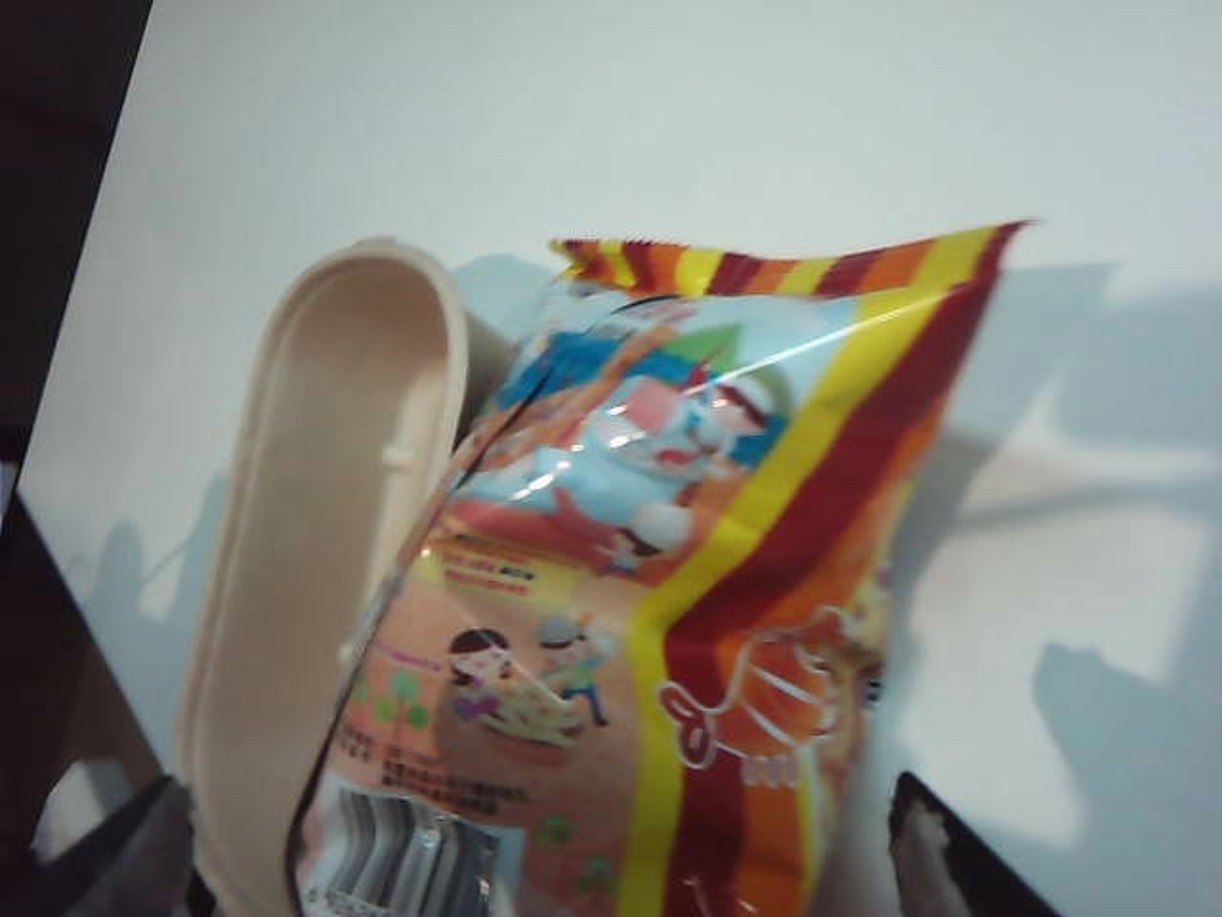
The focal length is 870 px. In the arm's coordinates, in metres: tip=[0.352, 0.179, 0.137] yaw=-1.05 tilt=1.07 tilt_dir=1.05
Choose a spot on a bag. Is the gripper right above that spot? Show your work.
Bag: pixel (707, 612)
Spot straight below the gripper: (829, 781)
Error right in the image ~ -0.005 m
Error up in the image ~ 0.024 m
Image right, in the arm's axes = (cos(yaw), sin(yaw)) = (cos(-1.05), sin(-1.05)) = (0.498, -0.867)
Image up, in the arm's axes = (-sin(yaw), cos(yaw)) = (0.867, 0.498)
Move = error right * image right + error up * image up = -0.005 * (0.498, -0.867) + 0.024 * (0.867, 0.498) = (0.018, 0.016) m
Target = tip + move = (0.352, 0.179) + (0.018, 0.016) = (0.370, 0.195) m
Length of the move = sqrt(0.018**2 + 0.016**2) = 0.024 m
Lined up (within 0.02 m)? 0.024 >= 0.02, so no
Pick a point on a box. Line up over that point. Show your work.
Box: pixel (316, 575)
Spot straight below the gripper: (829, 781)
Error right in the image ~ -0.194 m
Error up in the image ~ 0.055 m
Image right, in the arm's axes = (cos(yaw), sin(yaw)) = (cos(-1.05), sin(-1.05)) = (0.498, -0.867)
Image up, in the arm's axes = (-sin(yaw), cos(yaw)) = (0.867, 0.498)
Move = error right * image right + error up * image up = -0.194 * (0.498, -0.867) + 0.055 * (0.867, 0.498) = (-0.049, 0.196) m
Target = tip + move = (0.352, 0.179) + (-0.049, 0.196) = (0.303, 0.375) m
Length of the move = sqrt((-0.049)**2 + 0.196**2) = 0.202 m
Lined up before moving (within 0.02 m)? 0.202 >= 0.02, so no
